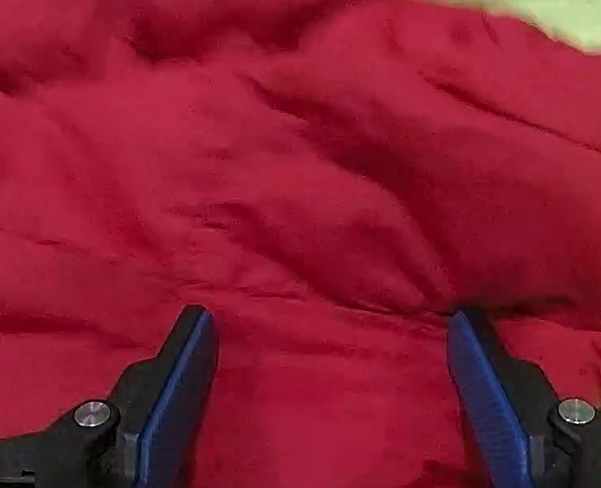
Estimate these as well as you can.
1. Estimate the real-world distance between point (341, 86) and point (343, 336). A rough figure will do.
approximately 80 mm
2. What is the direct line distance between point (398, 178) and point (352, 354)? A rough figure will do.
approximately 52 mm
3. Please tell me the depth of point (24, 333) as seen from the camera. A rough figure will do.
approximately 149 mm
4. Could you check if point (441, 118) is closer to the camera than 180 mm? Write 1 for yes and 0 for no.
1
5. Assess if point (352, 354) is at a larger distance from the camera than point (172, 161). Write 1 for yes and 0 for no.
0
